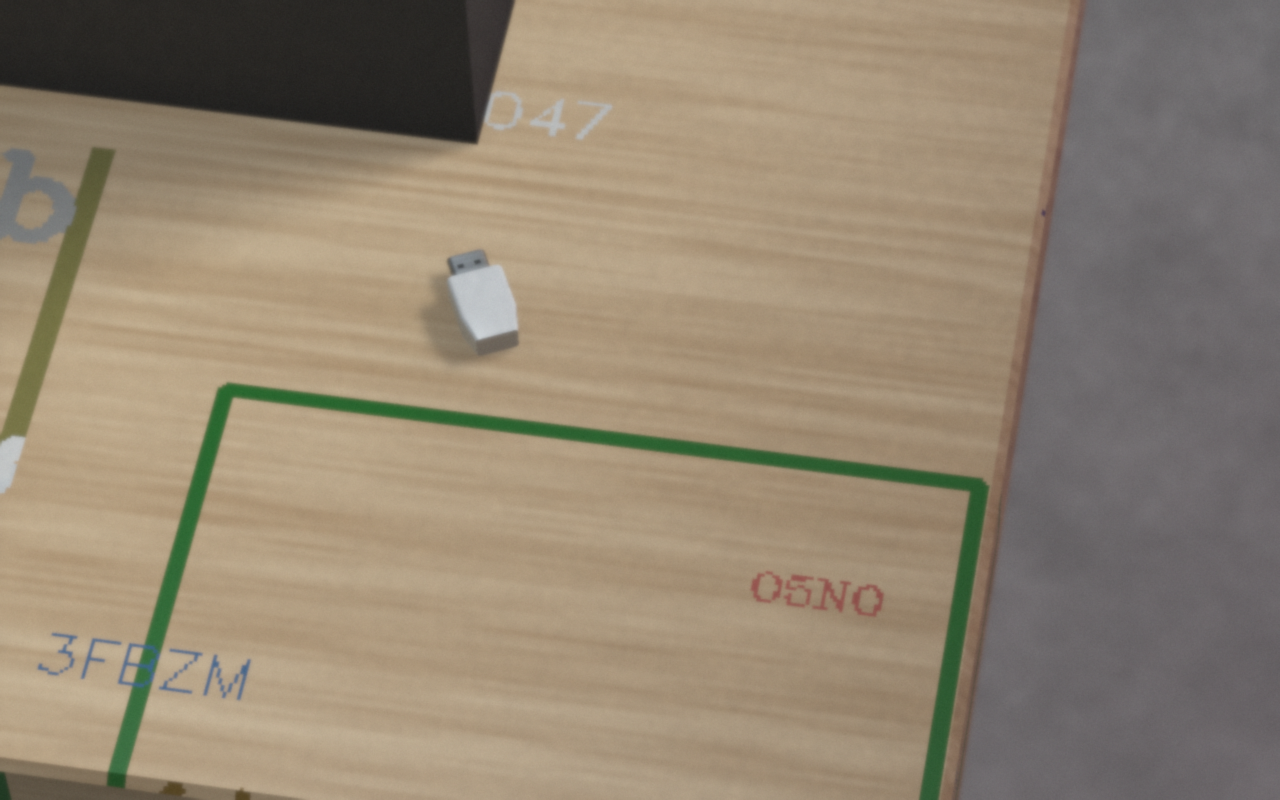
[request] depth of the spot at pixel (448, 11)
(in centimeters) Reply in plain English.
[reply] The z-distance from the camera to the spot at pixel (448, 11) is 96.8 centimeters.
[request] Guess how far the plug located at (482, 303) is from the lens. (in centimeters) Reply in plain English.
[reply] The distance from the camera to the plug located at (482, 303) is 96.6 centimeters.
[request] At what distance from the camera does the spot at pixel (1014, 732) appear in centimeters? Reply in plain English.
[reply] The range from the camera to the spot at pixel (1014, 732) is 183.7 centimeters.
